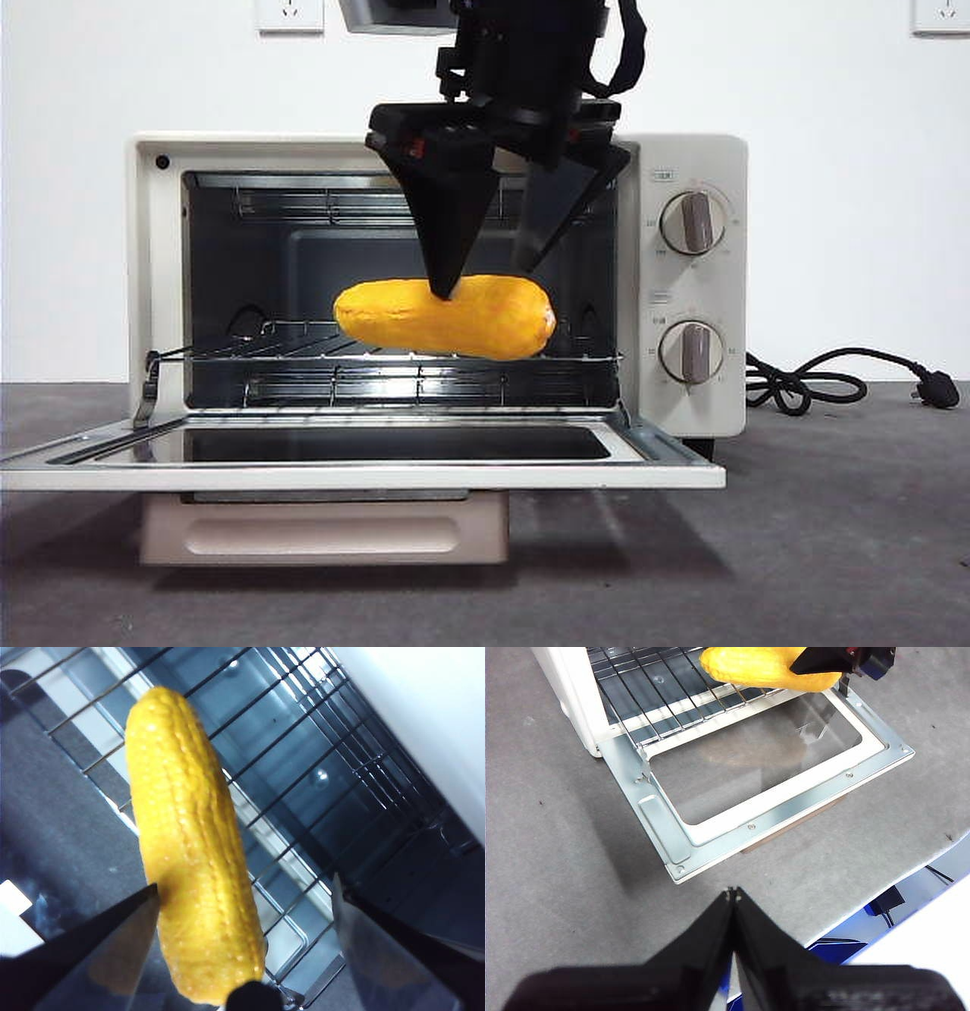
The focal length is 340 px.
Sideways move to line up with the corn at (758, 664), please.

For the corn at (758, 664): 0.02 m to the right.

how far do I still have to push forward to be even with the corn at (758, 664)

0.25 m ahead.

Up-down offset from the TCP line to the corn at (758, 664), per the wrist camera?

That's 0.10 m up, gripper frame.

